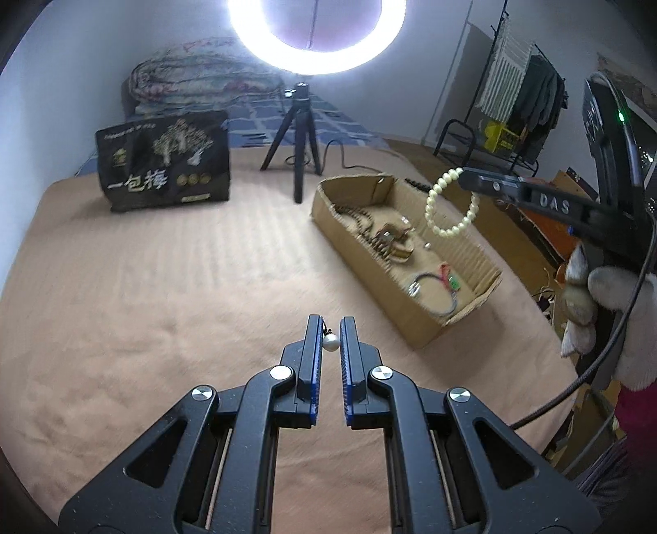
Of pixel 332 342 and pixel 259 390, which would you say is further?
pixel 332 342

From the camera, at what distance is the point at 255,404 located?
62mm

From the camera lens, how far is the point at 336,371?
0.234 metres

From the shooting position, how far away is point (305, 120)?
0.372 metres

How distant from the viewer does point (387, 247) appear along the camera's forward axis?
0.348 m

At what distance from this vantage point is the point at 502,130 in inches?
61.90

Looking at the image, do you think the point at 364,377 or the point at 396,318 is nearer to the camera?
the point at 364,377

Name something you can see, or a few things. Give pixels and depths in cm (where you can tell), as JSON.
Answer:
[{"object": "box", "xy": [350, 222]}, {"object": "small tripod", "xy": [300, 135], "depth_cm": 38.2}, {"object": "small pearl earring", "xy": [331, 342], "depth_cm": 11.7}, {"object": "black snack bag", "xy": [164, 159], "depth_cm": 30.7}, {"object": "clothes rack", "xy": [522, 94]}, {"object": "bracelet", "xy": [451, 202]}]

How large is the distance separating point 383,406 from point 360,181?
37.5 centimetres

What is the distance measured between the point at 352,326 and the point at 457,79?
2.432 meters

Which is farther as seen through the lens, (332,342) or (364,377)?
(332,342)

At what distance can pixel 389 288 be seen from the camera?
0.863ft

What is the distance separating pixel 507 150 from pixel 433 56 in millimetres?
1081

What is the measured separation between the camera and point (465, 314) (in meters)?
0.231

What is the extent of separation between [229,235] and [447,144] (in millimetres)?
2433

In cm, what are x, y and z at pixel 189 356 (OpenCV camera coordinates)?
(-13.8, 9.6, 20.8)

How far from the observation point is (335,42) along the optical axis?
0.281 metres

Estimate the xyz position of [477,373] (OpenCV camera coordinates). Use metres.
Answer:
(0.186, 0.143, 0.254)
